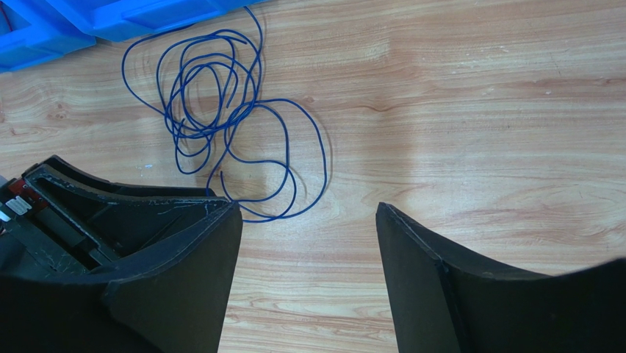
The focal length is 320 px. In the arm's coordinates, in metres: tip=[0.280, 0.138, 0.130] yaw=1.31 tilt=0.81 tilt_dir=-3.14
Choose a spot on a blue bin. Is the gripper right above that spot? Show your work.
Blue bin: pixel (42, 37)
Going straight down, the gripper lands at: (348, 181)
Gap right in the picture ≈ -0.245 m
Gap up in the picture ≈ 0.121 m
Picture right, in the arm's axes = (cos(yaw), sin(yaw)) = (cos(1.31), sin(1.31)) = (0.258, 0.966)
Picture up, in the arm's axes = (-sin(yaw), cos(yaw)) = (-0.966, 0.258)
Move = gap right · picture right + gap up · picture up = -0.245 · (0.258, 0.966) + 0.121 · (-0.966, 0.258) = (-0.180, -0.205) m
Goal = tip + move = (0.280, 0.138) + (-0.180, -0.205) = (0.100, -0.067) m
Distance to move = √((-0.180)² + (-0.205)²) = 0.273 m
Lined up (within 0.02 m)? 0.273 ≥ 0.02, so no
